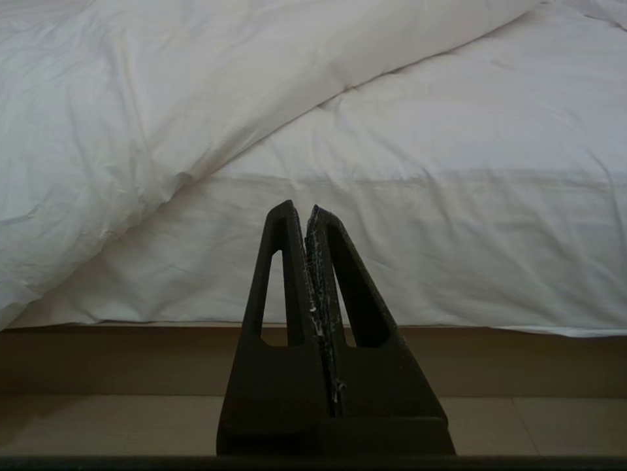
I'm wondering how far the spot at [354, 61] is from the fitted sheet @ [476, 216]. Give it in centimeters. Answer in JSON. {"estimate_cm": 25.5}
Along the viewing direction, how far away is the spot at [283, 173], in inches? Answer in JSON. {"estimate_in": 18.8}
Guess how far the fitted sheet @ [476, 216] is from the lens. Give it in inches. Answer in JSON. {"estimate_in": 19.6}
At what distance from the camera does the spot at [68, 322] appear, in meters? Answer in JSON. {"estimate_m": 0.553}
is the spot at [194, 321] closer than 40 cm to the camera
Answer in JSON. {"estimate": false}
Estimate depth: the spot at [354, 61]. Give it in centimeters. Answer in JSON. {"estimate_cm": 56.6}
